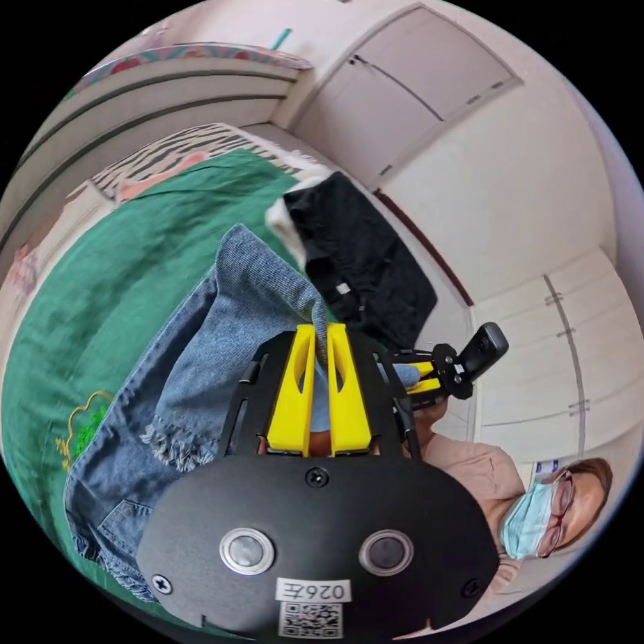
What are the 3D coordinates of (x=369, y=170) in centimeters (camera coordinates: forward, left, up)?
(187.5, -55.4, 178.2)

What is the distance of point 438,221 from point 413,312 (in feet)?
7.302

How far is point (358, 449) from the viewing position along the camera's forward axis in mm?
61

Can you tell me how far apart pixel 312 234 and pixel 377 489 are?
1.652 ft

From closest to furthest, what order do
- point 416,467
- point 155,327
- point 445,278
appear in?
1. point 416,467
2. point 155,327
3. point 445,278

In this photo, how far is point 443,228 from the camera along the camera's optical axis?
6.708 ft

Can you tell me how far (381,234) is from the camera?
559 millimetres

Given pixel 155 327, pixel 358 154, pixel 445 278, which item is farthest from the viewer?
pixel 445 278

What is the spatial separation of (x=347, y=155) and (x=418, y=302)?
7.310 feet

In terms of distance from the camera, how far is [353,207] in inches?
20.97

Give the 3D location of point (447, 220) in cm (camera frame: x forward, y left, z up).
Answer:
(195.6, -155.4, 127.5)

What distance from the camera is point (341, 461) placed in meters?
0.049

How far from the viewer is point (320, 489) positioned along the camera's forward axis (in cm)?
4.2

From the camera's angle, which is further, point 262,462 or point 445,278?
point 445,278

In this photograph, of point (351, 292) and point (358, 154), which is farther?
point (358, 154)

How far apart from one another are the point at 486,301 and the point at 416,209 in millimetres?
1856

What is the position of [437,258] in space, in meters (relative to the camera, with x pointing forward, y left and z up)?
(2.393, -1.620, 0.899)

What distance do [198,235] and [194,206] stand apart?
90mm

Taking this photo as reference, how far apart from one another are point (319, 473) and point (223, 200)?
57.2 cm

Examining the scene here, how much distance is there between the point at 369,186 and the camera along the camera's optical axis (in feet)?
6.679

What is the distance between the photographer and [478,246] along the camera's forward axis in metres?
1.982

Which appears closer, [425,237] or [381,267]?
[381,267]

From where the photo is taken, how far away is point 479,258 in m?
2.088
